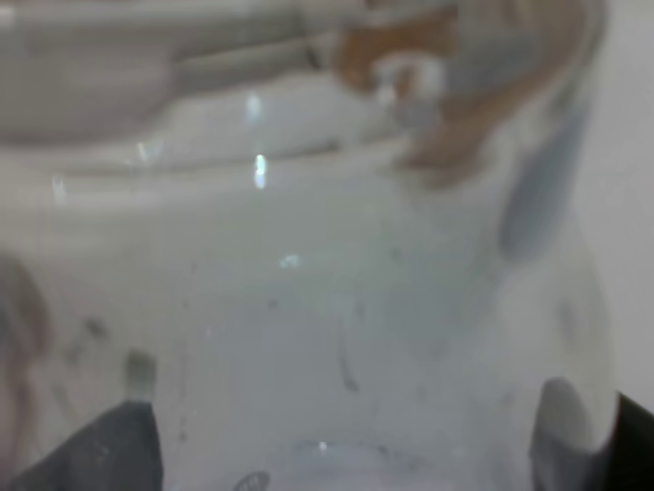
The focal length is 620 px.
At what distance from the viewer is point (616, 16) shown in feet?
0.863

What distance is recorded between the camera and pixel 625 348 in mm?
151

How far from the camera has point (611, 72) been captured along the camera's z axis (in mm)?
236
